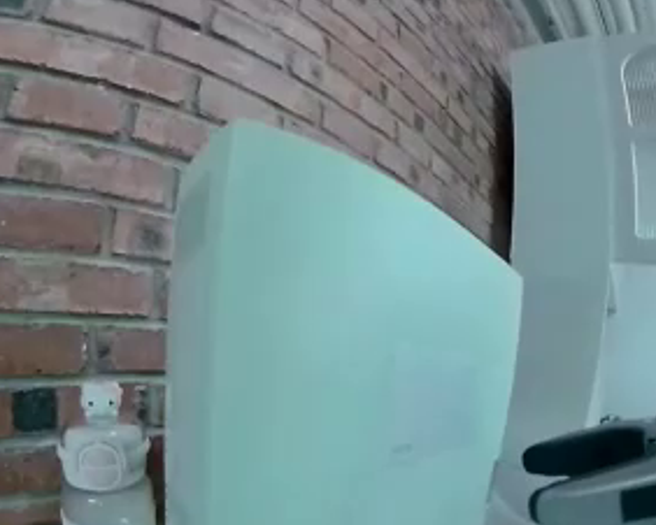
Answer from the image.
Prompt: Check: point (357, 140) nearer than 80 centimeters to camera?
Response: yes

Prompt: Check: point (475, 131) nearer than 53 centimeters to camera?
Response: no

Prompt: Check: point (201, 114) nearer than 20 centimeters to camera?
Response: no

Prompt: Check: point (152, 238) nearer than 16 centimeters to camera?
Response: no

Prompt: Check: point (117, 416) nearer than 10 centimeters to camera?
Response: no

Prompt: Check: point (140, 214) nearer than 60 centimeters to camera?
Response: yes

